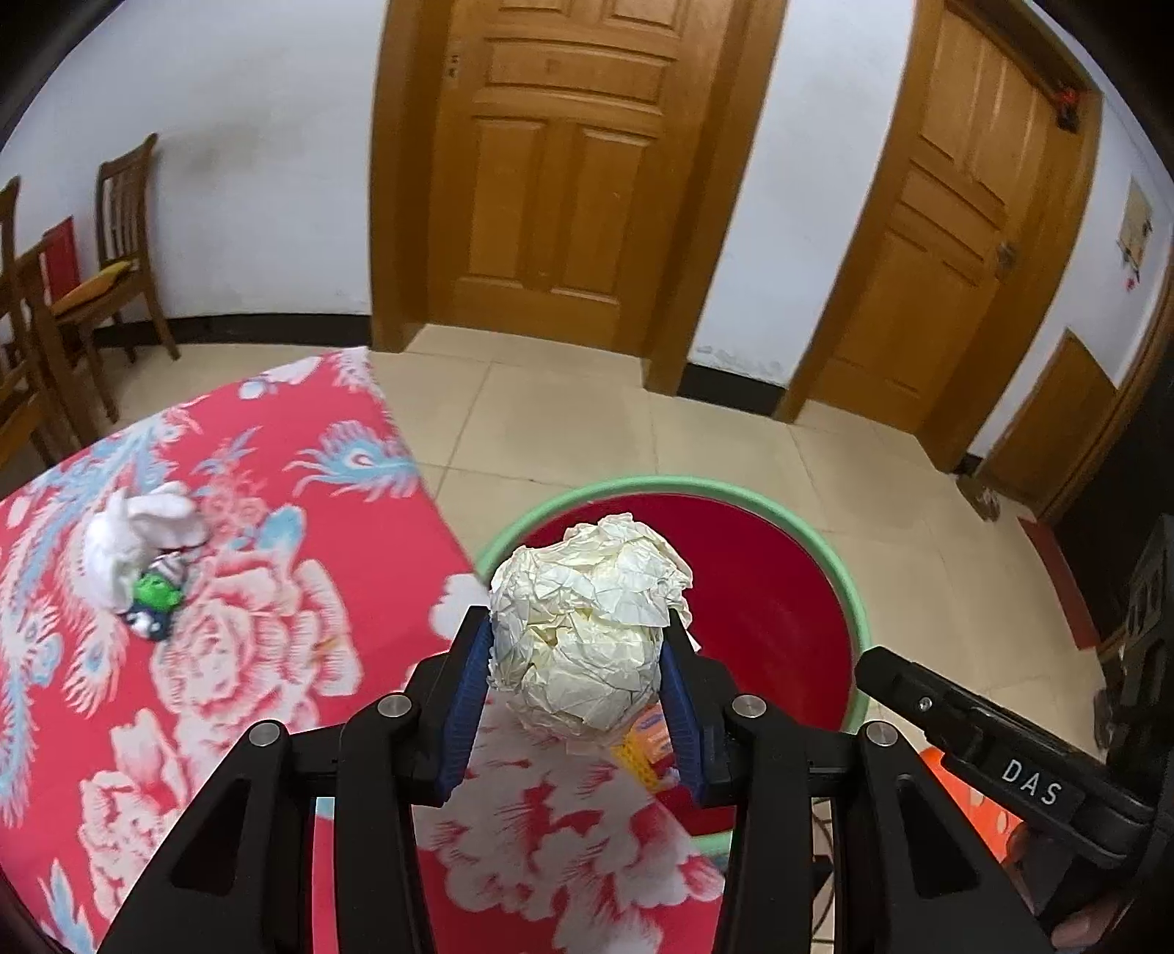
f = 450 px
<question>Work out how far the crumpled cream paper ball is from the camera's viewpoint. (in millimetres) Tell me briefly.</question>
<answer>Roughly 97 mm from the viewpoint.</answer>
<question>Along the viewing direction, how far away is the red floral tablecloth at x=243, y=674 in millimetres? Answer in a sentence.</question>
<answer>The depth is 148 mm.</answer>
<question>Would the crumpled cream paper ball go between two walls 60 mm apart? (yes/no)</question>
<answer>yes</answer>
